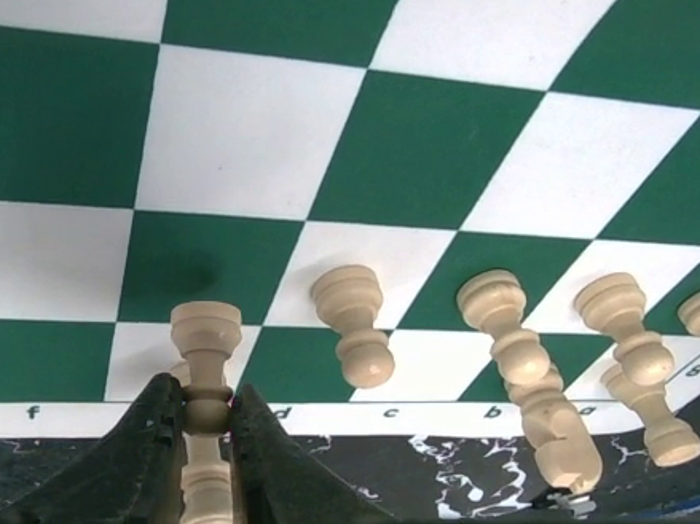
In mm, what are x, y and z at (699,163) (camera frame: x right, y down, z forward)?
(74, -21, 168)

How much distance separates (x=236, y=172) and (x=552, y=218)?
0.08 meters

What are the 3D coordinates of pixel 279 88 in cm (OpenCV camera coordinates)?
(-1.3, -3.0, 12.3)

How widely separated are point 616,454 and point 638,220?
6.02 inches

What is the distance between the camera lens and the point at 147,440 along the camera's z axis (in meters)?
0.10

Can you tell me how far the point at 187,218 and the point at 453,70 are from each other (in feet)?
0.19

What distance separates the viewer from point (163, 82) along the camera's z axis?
0.12 metres

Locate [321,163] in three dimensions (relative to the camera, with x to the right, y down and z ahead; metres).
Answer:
(-0.006, -0.019, 0.139)

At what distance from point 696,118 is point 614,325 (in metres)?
0.06

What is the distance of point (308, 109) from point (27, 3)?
51 mm

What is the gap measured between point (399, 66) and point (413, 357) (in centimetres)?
9.8

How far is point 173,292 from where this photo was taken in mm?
156

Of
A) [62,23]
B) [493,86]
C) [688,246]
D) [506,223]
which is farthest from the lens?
[688,246]

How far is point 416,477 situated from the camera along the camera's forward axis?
0.27 m

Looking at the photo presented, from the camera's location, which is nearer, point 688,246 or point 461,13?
point 461,13

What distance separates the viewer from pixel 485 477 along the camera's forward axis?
0.29 meters

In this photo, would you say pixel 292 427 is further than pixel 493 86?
Yes

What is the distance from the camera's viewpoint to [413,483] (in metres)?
0.28

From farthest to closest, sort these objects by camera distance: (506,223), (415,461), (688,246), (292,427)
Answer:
(415,461) > (292,427) > (688,246) > (506,223)

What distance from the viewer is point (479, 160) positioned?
15.0 cm

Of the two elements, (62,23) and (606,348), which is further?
(606,348)

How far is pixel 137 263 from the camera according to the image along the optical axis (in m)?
0.15

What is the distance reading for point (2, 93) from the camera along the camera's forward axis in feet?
0.36
